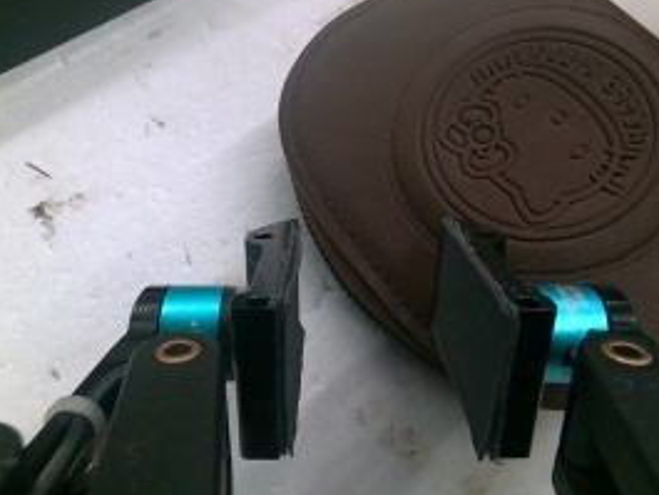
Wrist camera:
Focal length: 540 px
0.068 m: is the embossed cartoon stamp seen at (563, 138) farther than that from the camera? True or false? True
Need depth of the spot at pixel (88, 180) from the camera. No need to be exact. About 0.14 m.
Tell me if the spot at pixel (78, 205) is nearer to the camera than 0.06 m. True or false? False
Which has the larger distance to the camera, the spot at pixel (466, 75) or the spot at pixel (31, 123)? That would be the spot at pixel (31, 123).
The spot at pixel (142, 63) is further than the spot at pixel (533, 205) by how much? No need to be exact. The gap is 0.06 m.
